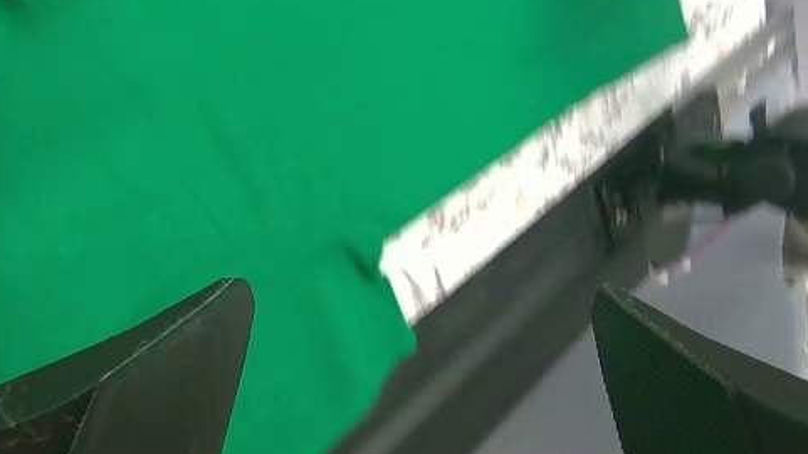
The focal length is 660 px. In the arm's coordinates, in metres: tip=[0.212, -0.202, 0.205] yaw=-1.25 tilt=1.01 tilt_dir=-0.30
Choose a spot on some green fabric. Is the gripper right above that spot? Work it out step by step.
Green fabric: pixel (212, 39)
Where the gripper would land: (130, 216)
Error right in the picture ~ 0.038 m
Error up in the picture ~ 0.078 m
Picture right, in the arm's axes = (cos(yaw), sin(yaw)) = (cos(-1.25), sin(-1.25)) = (0.315, -0.949)
Picture up, in the arm's axes = (-sin(yaw), cos(yaw)) = (0.949, 0.315)
Move = error right * picture right + error up * picture up = 0.038 * (0.315, -0.949) + 0.078 * (0.949, 0.315) = (0.086, -0.011) m
Goal = tip + move = (0.212, -0.202) + (0.086, -0.011) = (0.298, -0.213) m
Distance to move = sqrt(0.086**2 + (-0.011)**2) = 0.087 m
Lined up (within 0.02 m)? 0.087 >= 0.02, so no
